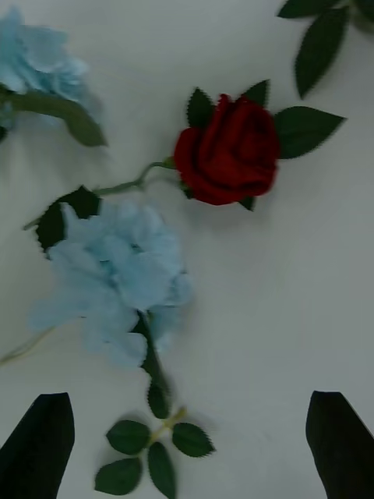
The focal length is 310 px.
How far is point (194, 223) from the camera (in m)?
0.31
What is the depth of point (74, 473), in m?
0.35
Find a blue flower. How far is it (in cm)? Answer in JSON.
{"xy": [112, 267], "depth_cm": 22.2}
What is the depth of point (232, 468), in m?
0.29
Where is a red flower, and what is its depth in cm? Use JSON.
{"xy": [241, 150], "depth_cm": 22.9}
